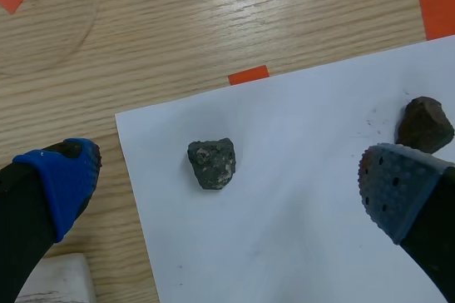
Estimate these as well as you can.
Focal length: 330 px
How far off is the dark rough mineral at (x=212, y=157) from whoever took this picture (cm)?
15
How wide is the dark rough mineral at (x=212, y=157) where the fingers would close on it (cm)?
2
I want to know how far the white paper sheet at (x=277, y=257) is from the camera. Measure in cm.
17
